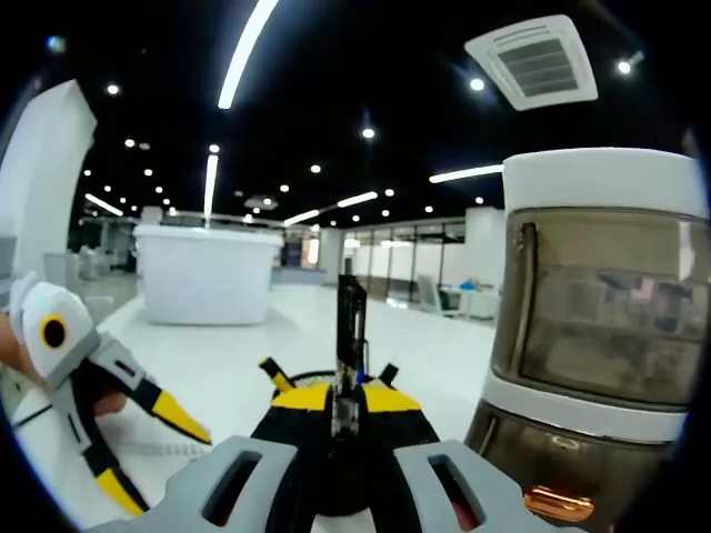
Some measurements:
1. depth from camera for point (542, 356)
0.05 m
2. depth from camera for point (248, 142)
2.98 m
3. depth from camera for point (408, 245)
5.56 m
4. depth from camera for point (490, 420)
0.07 m
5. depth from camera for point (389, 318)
0.85 m
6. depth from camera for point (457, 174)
3.44 m
